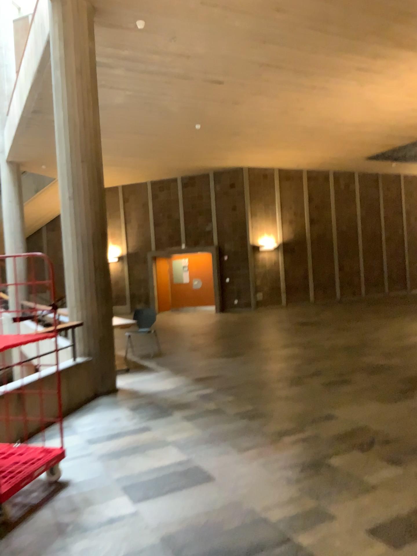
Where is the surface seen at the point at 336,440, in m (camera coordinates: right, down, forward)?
(1.03, 1.33, 3.78)

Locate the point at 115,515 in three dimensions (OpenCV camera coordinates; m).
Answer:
(-0.57, 1.44, 2.83)

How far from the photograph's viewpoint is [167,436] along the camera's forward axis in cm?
411

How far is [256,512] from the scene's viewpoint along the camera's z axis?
9.06 feet

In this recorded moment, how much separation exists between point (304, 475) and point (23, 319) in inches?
90.5

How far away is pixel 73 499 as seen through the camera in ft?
10.0

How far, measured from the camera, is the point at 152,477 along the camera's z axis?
3.30 metres

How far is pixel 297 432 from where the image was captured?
403cm

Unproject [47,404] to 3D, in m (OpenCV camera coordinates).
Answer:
(-1.20, 0.95, 3.49)

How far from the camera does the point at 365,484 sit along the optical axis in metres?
3.03

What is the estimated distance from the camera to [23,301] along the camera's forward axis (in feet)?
11.6

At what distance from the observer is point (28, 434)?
403 centimetres

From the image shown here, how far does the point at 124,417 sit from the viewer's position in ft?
15.3

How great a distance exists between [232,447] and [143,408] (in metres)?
1.45
